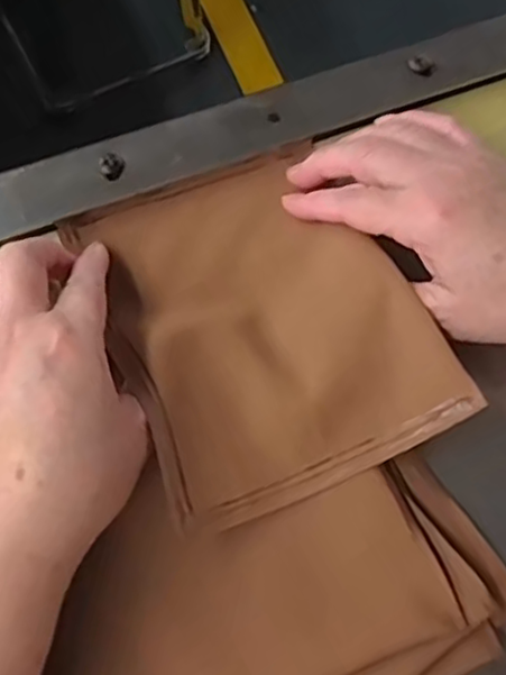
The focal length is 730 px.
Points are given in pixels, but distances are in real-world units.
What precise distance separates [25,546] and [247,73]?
1.367 metres

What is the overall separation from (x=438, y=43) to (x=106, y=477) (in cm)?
30.2

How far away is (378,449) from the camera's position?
318 millimetres

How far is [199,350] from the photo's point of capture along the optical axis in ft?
1.081

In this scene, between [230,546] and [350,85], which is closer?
[230,546]

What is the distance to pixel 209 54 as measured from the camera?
149.0 centimetres

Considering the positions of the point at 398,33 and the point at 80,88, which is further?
the point at 398,33

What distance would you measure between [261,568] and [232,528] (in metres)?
0.020

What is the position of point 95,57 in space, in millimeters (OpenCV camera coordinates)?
(-307, -546, 1376)

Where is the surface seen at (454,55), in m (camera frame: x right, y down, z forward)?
(0.113, -0.159, 0.410)

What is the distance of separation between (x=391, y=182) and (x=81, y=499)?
0.195m

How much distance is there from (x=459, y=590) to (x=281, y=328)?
0.133 metres

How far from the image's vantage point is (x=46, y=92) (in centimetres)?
137.4

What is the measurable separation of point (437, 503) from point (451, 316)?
8.2 cm

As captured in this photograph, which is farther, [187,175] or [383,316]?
[187,175]

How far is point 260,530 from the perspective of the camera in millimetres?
313

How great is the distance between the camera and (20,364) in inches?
11.16

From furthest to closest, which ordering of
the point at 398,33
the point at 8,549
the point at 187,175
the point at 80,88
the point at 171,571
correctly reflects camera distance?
the point at 398,33 → the point at 80,88 → the point at 187,175 → the point at 171,571 → the point at 8,549

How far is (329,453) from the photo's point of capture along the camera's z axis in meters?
0.322

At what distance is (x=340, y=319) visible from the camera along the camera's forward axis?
337 mm

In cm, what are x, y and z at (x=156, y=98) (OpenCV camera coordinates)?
(-19.5, -48.3, 143.5)

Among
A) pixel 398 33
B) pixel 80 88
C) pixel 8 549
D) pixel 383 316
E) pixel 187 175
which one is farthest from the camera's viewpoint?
pixel 398 33

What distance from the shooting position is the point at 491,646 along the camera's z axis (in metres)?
0.306
